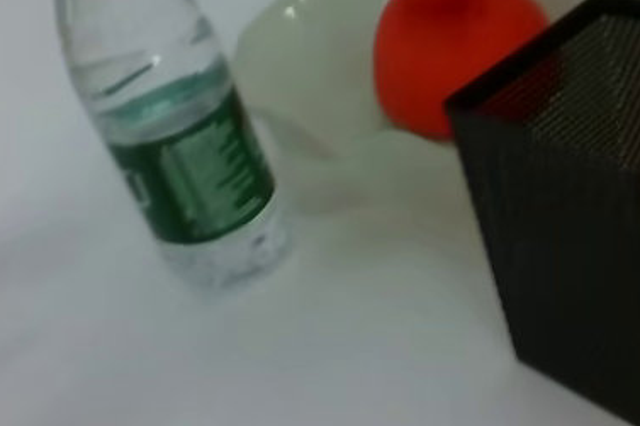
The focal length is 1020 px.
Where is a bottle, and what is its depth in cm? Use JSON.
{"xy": [143, 53], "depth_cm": 38.4}
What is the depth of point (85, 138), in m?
0.607
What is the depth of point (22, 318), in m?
0.477
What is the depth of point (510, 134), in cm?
27.9
